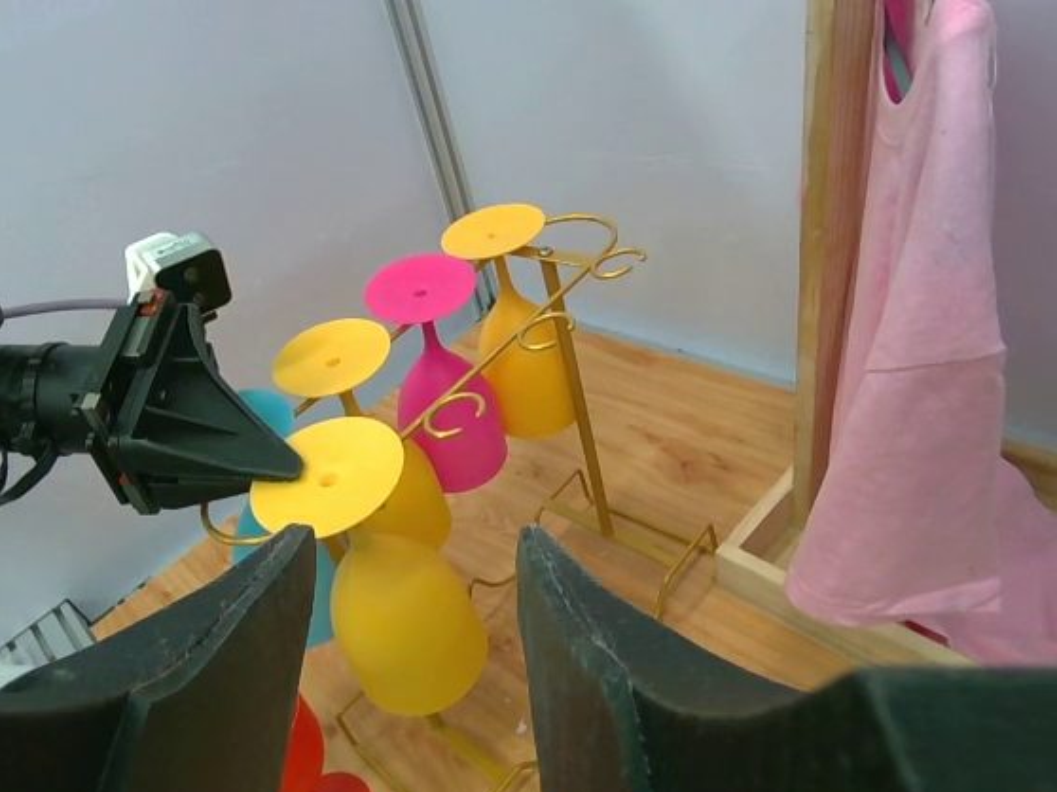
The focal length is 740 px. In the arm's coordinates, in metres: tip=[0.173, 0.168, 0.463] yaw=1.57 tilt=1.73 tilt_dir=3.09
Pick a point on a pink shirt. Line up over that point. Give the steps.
Pink shirt: at (929, 531)
Spot straight below the gripper: below the image
Error right in the image ≈ 0.202 m
Error up in the image ≈ 0.158 m
Image right, in the arm's axes = (cos(yaw), sin(yaw)) = (cos(1.57), sin(1.57)) = (0.001, 1.000)
Image up, in the arm's axes = (-sin(yaw), cos(yaw)) = (-1.000, 0.001)
Move = error right × image right + error up × image up = 0.202 × (0.001, 1.000) + 0.158 × (-1.000, 0.001) = (-0.158, 0.202) m
Target = tip + move = (0.173, 0.168) + (-0.158, 0.202) = (0.015, 0.370) m
Distance to move = √((-0.158)² + 0.202²) = 0.256 m
Lined up already (within 0.02 m)? 0.256 ≥ 0.02, so no
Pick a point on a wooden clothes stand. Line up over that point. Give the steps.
Wooden clothes stand: at (840, 57)
Spot straight below the gripper: below the image
Error right in the image ≈ 0.226 m
Error up in the image ≈ 0.355 m
Image right, in the arm's axes = (cos(yaw), sin(yaw)) = (cos(1.57), sin(1.57)) = (0.001, 1.000)
Image up, in the arm's axes = (-sin(yaw), cos(yaw)) = (-1.000, 0.001)
Move = error right × image right + error up × image up = 0.226 × (0.001, 1.000) + 0.355 × (-1.000, 0.001) = (-0.355, 0.226) m
Target = tip + move = (0.173, 0.168) + (-0.355, 0.226) = (-0.182, 0.394) m
Distance to move = √((-0.355)² + 0.226²) = 0.421 m
Lined up already (within 0.02 m)? 0.421 ≥ 0.02, so no
